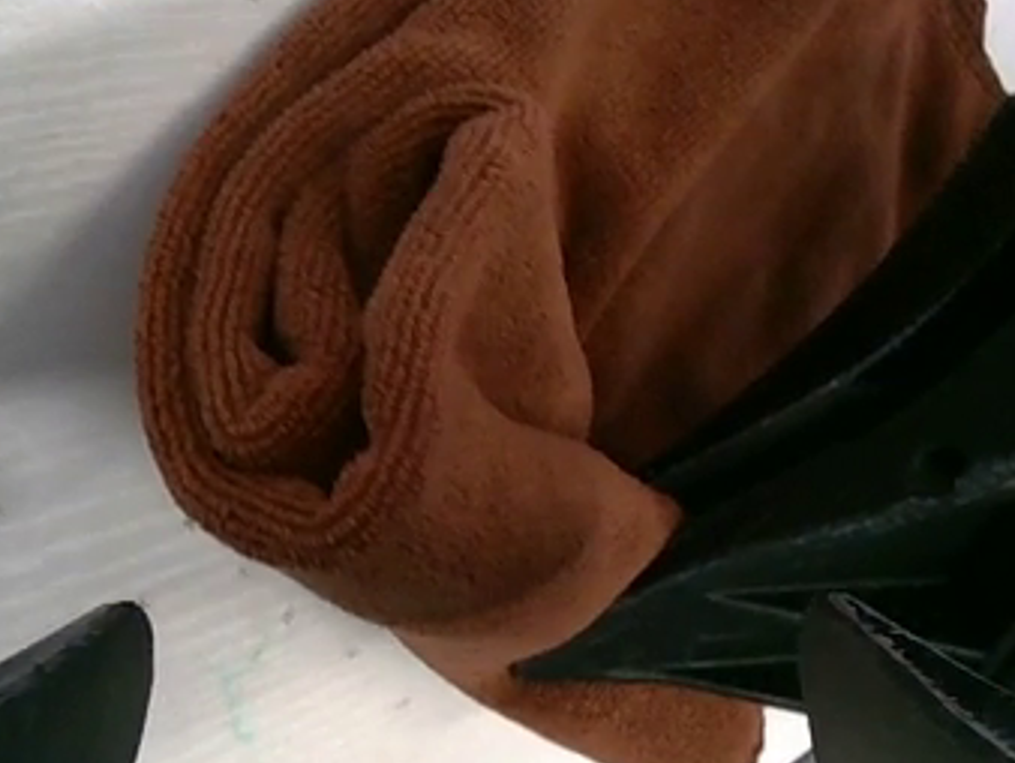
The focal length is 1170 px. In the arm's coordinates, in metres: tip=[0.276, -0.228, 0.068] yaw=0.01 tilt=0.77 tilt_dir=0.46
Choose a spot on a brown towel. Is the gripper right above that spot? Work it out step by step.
Brown towel: pixel (605, 124)
Going straight down, the gripper lands at: (412, 561)
Offset right in the picture: about 0.057 m
Offset up in the picture: about 0.042 m
Picture right, in the arm's axes = (cos(yaw), sin(yaw)) = (cos(0.01), sin(0.01)) = (1.000, 0.010)
Picture up, in the arm's axes = (-sin(yaw), cos(yaw)) = (-0.010, 1.000)
Move = offset right * picture right + offset up * picture up = 0.057 * (1.000, 0.010) + 0.042 * (-0.010, 1.000) = (0.057, 0.043) m
New position = tip + move = (0.276, -0.228) + (0.057, 0.043) = (0.333, -0.185) m
Distance to move = sqrt(0.057^2 + 0.043^2) = 0.071 m
Lined up (within 0.02 m)? 0.071 >= 0.02, so no
